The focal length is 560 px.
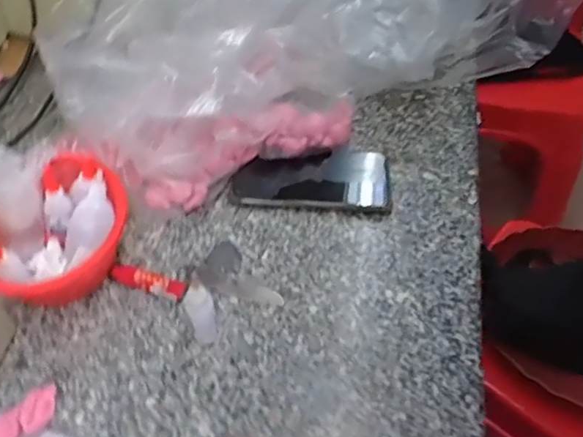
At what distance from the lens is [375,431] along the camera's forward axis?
462 mm

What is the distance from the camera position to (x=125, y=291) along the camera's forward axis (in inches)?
20.46

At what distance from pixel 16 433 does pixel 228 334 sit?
0.18m

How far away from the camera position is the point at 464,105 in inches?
26.88

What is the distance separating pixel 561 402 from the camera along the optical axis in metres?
0.72

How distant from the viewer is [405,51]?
60.2 centimetres

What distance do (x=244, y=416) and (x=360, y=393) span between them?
9.4cm

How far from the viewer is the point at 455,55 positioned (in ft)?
2.40

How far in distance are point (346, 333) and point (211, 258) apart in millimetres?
143

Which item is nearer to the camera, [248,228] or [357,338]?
[357,338]

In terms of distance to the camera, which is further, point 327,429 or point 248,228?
point 248,228

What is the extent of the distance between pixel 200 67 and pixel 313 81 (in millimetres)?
162

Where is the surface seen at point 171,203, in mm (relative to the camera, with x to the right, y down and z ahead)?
(-125, -15, 569)

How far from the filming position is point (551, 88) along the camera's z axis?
1.08 metres

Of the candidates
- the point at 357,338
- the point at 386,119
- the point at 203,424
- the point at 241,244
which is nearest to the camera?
the point at 203,424

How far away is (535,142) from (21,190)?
0.96 m

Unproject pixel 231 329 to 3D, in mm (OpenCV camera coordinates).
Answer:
(-56, 97, 505)

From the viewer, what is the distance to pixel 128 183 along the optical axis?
0.55 metres

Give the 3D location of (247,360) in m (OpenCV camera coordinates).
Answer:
(-0.039, 0.119, 0.488)

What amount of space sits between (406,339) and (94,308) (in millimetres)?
278

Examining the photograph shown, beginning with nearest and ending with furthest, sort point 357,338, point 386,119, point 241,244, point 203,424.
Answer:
point 203,424 → point 357,338 → point 241,244 → point 386,119

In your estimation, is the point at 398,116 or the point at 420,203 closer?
the point at 420,203

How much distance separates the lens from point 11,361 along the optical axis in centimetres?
47.5
